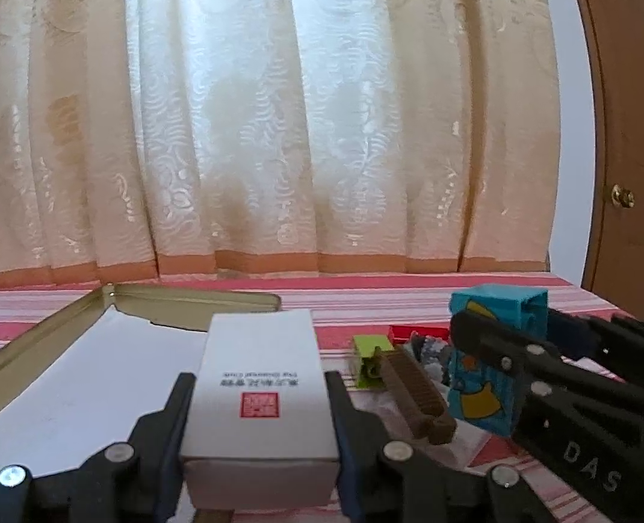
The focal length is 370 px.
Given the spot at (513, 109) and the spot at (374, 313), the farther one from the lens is the spot at (513, 109).
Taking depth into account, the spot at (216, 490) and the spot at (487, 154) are 63 cm apart.
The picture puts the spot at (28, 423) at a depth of 18 cm.
